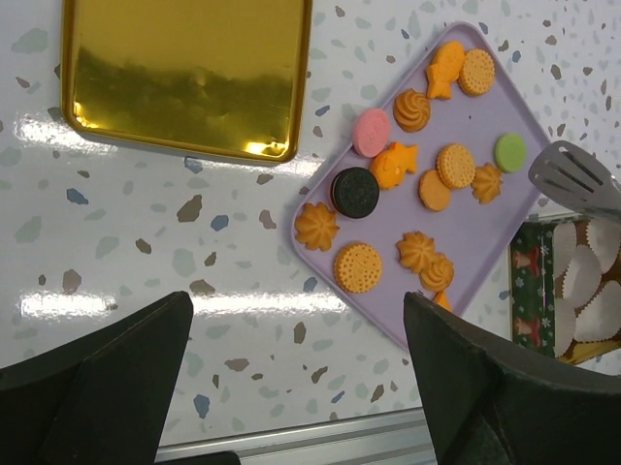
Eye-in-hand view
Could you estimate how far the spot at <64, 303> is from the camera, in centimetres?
27.2 centimetres
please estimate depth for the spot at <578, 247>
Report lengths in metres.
0.454 metres
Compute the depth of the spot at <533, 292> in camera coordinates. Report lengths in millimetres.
426 millimetres
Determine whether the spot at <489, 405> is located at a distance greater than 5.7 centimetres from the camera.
yes
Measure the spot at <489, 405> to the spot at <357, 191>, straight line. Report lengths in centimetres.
27.0 centimetres
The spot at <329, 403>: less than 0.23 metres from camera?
no
